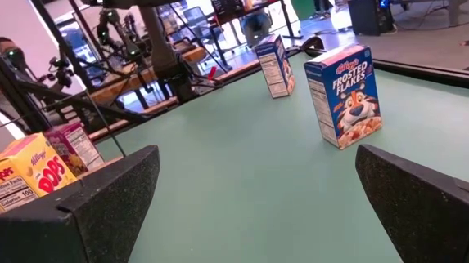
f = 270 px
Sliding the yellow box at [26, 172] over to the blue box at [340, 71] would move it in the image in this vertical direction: up.
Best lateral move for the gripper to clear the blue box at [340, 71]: left.
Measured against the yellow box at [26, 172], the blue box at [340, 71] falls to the right in the image.
